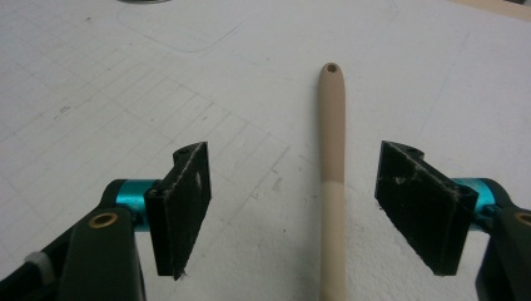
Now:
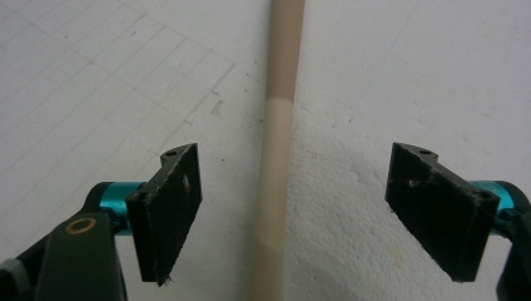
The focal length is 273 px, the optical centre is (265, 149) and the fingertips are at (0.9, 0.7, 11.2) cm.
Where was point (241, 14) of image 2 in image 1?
[292, 103]
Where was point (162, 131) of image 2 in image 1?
[232, 203]
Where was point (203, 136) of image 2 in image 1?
[267, 208]
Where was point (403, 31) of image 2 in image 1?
[428, 120]
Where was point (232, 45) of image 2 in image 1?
[286, 130]
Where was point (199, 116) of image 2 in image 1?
[262, 191]
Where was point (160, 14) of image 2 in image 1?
[226, 102]
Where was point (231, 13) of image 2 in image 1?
[283, 102]
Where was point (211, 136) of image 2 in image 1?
[273, 209]
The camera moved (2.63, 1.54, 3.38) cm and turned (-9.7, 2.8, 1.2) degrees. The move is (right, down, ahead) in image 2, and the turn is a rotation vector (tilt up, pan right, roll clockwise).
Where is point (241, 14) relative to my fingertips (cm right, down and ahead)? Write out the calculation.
Match in image 1: (292, 103)
Lens distortion: small
Corrected for the turn = (292, 103) rotated by (9.7, -2.8, -1.2) degrees = (278, 53)
Shift in y = 53 - 14 = 39 px
Pixels from centre = 53 - 149 = -96 px
Depth = (focal length · move down - pixels from centre · move ahead) / shift = (273 · 1.54 - (-96) · 3.38) / 39 = (420.42 - (-324.48)) / 39 = 744.9 / 39 = 19.1 cm
Right of the camera = (x - centre x) · depth / focal length = (241 - 265) · 19.1 / 273 = -1.7 cm
Down from the camera = (y - centre y) · depth / focal length = (14 - 149) · 19.1 / 273 = -9.4 cm
Offset = (right, down, depth) - fingertips = (-1.7, -9.4, 19.1) - (0.9, 0.7, 11.2) = (-2.6, -10.1, 7.9) cm
Would closing now pinch that exact spot? no
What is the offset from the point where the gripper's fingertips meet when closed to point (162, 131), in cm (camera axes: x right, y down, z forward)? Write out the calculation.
Match in image 1: (232, 203)
Lens distortion: small
Corrected for the turn = (232, 203) rotated by (9.7, -2.8, -1.2) degrees = (220, 157)
Shift in x = 220 - 162 = 58 px
Pixels from centre = 220 - 265 = -45 px
Depth = (focal length · move right - pixels from centre · move ahead) / shift = (273 · 2.63 - (-45) · 3.38) / 58 = (717.99 - (-152.1)) / 58 = 870.09 / 58 = 15.0 cm
Right of the camera = (x - centre x) · depth / focal length = (162 - 265) · 15.0 / 273 = -5.7 cm
Down from the camera = (y - centre y) · depth / focal length = (131 - 149) · 15.0 / 273 = -1.0 cm
Offset = (right, down, depth) - fingertips = (-5.7, -1.0, 15.0) - (0.9, 0.7, 11.2) = (-6.6, -1.7, 3.8) cm
Would closing now pinch that exact spot? no
